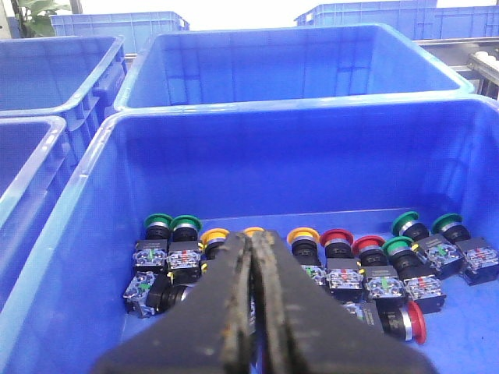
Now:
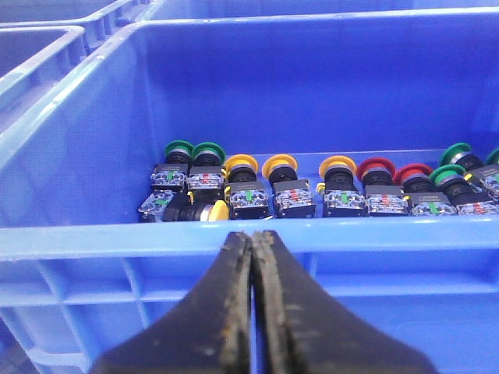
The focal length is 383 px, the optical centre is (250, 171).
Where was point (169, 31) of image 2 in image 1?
[146, 121]
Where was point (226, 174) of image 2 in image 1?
[203, 247]
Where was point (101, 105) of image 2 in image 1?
[88, 219]
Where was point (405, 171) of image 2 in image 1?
[362, 241]
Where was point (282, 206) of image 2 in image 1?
hidden
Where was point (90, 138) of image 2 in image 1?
[80, 257]
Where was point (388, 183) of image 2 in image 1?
[347, 255]
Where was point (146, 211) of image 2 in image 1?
[130, 297]
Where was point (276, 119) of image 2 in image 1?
[247, 189]
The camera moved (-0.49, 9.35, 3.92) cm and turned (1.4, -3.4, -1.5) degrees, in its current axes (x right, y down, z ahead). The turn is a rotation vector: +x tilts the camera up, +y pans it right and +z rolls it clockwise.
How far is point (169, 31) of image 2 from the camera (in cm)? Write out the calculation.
Match in image 1: (146, 121)
Lens distortion: small
Without the rotation = (146, 121) rotated by (-1.4, 3.4, 1.5) degrees = (172, 129)
Disparity in y = 129 - 31 = 98 px
Pixels from centre = 129 - 171 = -42 px
Depth = (focal length * move down - pixels from centre * move ahead) / disparity = (383 * 9.35 - (-42) * 3.92) / 98 = (3581.05 - (-164.64)) / 98 = 3745.69 / 98 = 38.2 cm
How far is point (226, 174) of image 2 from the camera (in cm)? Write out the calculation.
Match in image 1: (203, 247)
Lens distortion: small
Without the rotation = (203, 247) rotated by (-1.4, 3.4, 1.5) degrees = (224, 255)
Disparity in y = 255 - 174 = 81 px
Pixels from centre = 255 - 171 = 84 px
Depth = (focal length * move down - pixels from centre * move ahead) / disparity = (383 * 9.35 - 84 * 3.92) / 81 = (3581.05 - 329.28) / 81 = 3251.77 / 81 = 40.1 cm
